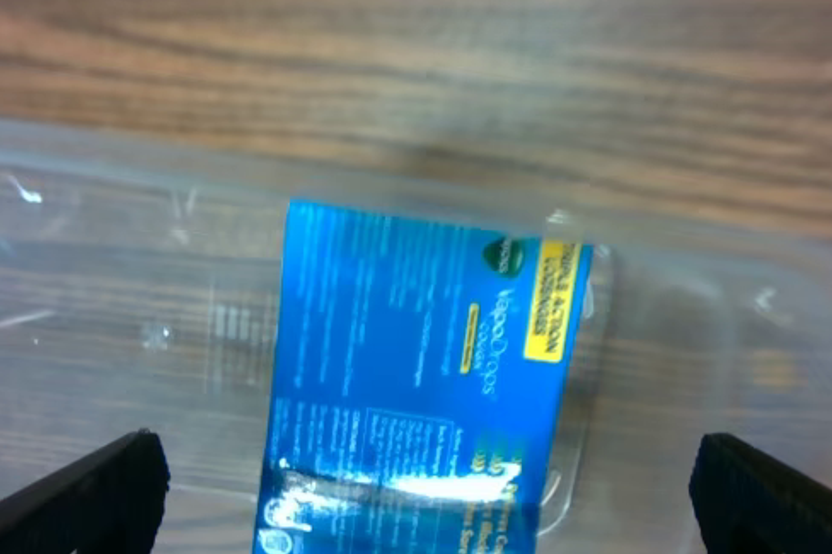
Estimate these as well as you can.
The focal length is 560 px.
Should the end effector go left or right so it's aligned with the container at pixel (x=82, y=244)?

left

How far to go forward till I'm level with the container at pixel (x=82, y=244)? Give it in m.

roughly 0.098 m

